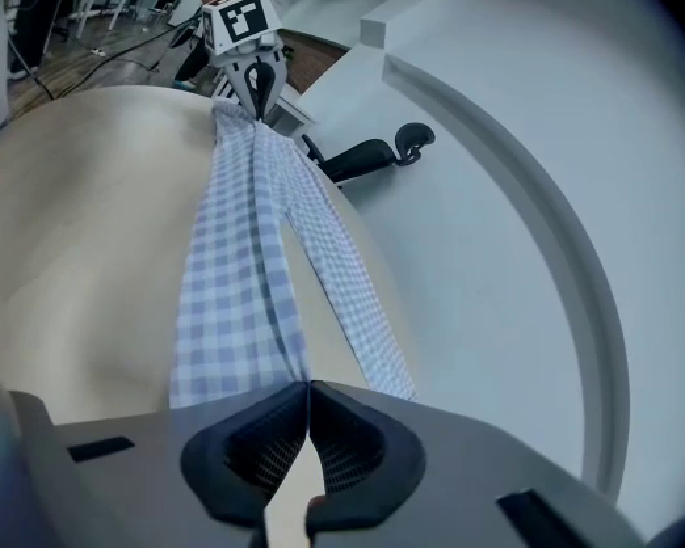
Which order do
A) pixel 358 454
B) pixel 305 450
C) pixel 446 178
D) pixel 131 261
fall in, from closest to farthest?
pixel 358 454, pixel 131 261, pixel 305 450, pixel 446 178

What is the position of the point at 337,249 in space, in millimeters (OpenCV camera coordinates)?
(-10, -54, 441)

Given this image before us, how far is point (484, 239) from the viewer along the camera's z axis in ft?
2.655

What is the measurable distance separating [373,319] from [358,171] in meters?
0.927

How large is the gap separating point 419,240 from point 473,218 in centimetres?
27.1

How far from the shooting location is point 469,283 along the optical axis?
82.6 centimetres

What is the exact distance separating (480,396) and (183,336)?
41.86 inches

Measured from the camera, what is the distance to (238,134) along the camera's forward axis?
27.0 centimetres

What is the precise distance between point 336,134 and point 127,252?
1.601 metres

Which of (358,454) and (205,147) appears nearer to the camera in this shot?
(358,454)

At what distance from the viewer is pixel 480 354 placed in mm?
755

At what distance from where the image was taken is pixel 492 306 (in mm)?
762

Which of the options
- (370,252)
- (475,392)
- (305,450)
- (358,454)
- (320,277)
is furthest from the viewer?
(475,392)

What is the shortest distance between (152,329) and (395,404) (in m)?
0.184

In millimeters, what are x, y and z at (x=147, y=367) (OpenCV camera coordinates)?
(-147, 72, 100)

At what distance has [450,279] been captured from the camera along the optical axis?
0.870m

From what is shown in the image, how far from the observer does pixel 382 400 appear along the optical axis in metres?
0.085

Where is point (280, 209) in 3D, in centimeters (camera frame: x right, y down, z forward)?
(-10.8, -11.6, 33.3)

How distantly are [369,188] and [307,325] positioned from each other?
42.40 inches

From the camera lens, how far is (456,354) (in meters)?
0.809

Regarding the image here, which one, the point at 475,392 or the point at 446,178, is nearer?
the point at 475,392

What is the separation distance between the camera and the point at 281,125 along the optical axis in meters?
1.439

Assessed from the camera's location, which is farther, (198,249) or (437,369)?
(437,369)
